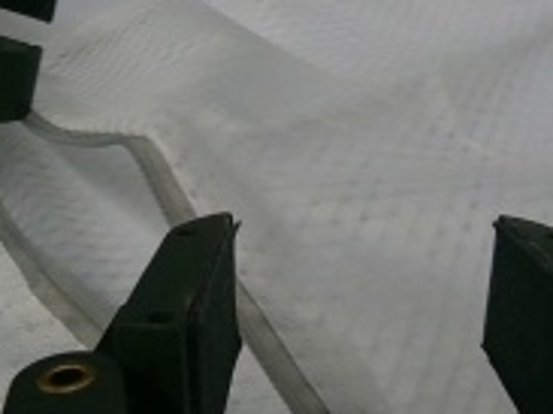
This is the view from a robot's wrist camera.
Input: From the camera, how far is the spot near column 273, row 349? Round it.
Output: About 16 centimetres from the camera.
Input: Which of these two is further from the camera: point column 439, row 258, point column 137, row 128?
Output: Probably point column 137, row 128.
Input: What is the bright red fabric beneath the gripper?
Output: The fabric is whitish-grey, not red.
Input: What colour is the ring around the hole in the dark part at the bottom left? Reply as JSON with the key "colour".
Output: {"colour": "gold"}
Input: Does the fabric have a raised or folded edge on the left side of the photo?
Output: Yes, it does.
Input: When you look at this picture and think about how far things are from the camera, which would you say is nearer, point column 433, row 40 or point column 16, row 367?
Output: Point column 16, row 367 is the nearer one.
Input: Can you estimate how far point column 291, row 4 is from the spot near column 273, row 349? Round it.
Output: Around 17 centimetres, point to point.
